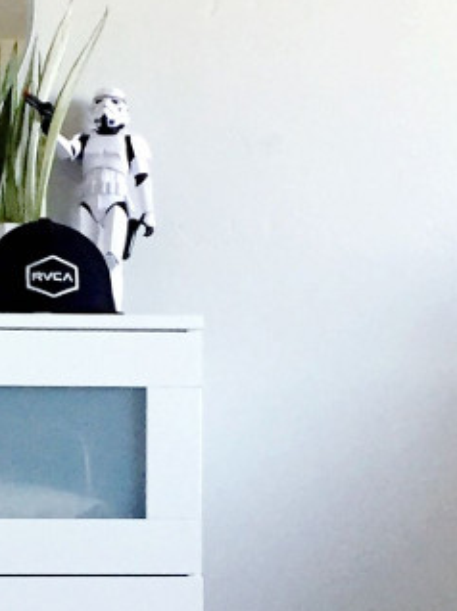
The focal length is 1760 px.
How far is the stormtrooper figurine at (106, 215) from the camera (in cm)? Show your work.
Endpoints: (103, 91), (121, 311)
Physical size ~ 28.6 cm
Size in the image = sqrt((121 - 103)**2 + (311 - 91)**2) = 221 px
Distance = focal length * physical size / size in the image = 1760 * 28.6 / 221 = 227.8 cm
